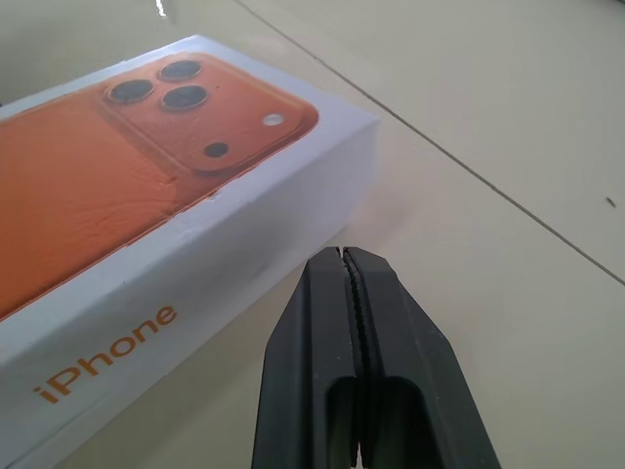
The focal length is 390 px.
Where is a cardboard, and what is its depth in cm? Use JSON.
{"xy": [294, 186], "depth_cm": 10.8}
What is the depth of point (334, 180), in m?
0.120
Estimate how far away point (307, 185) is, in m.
0.112
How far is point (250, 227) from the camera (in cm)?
10.3
